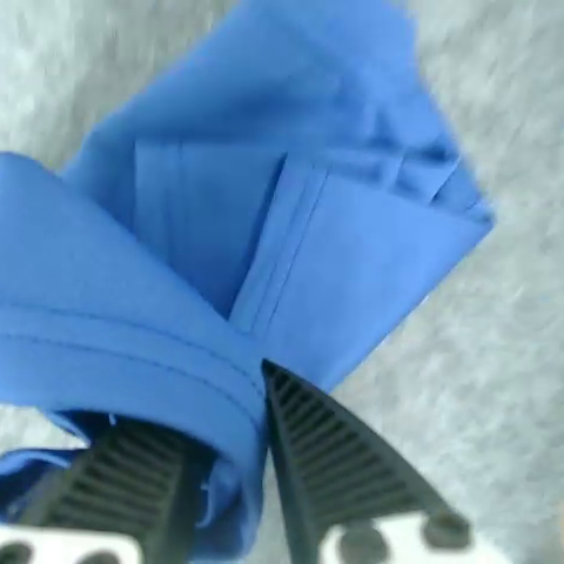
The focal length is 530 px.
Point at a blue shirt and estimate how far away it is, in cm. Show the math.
Location: (281, 223)
Endpoints: (86, 138), (369, 351)
Apparent span = √((369 - 86)² + (351 - 138)²) = 354 px
True span ≈ 13.5 cm
Depth = focal length · true span / apparent span = 530 · 13.5 / 354 = 20.2 cm
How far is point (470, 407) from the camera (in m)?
0.230
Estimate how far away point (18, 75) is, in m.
0.208
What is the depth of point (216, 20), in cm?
20.2
